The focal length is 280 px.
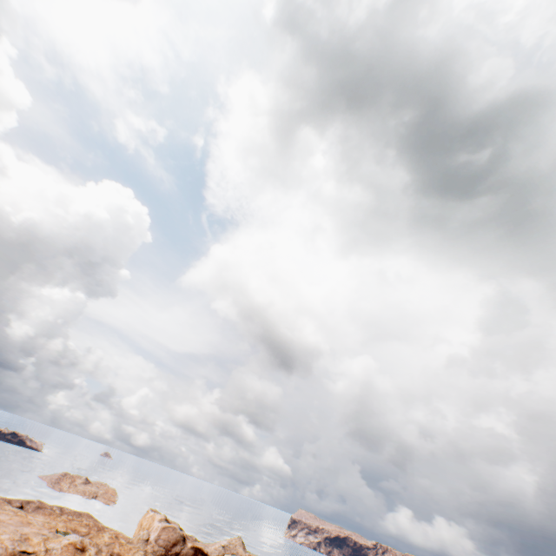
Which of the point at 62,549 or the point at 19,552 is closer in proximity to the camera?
the point at 19,552

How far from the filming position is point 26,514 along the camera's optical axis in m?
38.6

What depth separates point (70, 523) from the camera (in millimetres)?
49594

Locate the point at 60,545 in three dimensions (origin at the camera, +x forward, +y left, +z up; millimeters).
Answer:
(31766, 24867, -30525)

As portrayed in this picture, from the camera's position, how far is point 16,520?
113ft

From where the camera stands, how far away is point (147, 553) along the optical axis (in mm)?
38500

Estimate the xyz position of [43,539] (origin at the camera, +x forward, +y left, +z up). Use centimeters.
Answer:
(3234, 2724, -3047)

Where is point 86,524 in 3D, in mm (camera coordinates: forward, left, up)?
(52625, 36262, -46622)

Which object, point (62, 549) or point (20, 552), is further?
point (62, 549)

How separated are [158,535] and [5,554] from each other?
3591 cm

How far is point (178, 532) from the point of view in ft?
184

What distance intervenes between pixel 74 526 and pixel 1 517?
854 inches

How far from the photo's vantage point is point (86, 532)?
49.9 metres

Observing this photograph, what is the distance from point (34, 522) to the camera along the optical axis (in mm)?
36719

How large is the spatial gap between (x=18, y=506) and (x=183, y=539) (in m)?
29.7

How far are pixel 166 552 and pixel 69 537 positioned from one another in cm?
2926

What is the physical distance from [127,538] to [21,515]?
1084 inches

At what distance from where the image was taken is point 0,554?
26.9 m

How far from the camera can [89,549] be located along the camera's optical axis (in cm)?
3309

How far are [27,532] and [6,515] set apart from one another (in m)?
4.70
